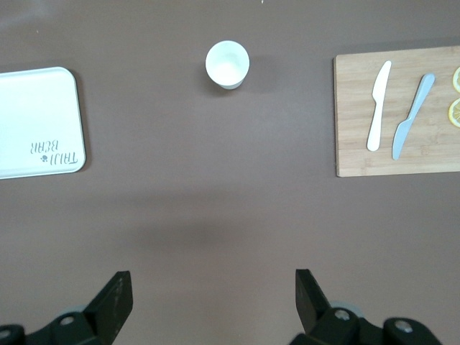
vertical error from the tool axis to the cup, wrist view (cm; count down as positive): -23.1
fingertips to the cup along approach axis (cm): 38.3
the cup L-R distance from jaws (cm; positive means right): 0.6
